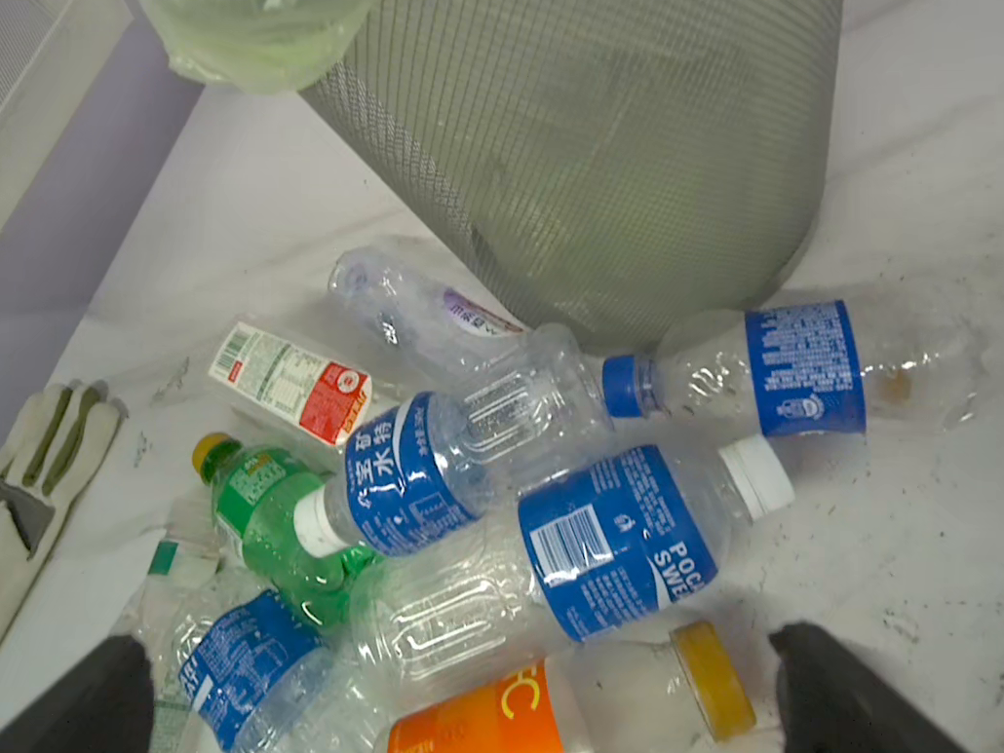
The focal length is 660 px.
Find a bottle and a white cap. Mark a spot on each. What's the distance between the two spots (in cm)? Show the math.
Bottle: at (612, 542), depth ~ 28.0 cm
White cap: at (749, 457), depth ~ 28.7 cm
Gap in the image plane ~ 6.9 cm
Depth gap = 28.7 - 28.0 = 0.7 cm
Straight-line distance = sqrt(gap in the image plane**2 + depth gap**2) = sqrt(6.9**2 + 0.7**2) = 6.9 cm
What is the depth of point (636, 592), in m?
0.280
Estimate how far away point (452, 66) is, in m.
0.187
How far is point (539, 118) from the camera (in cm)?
20.8
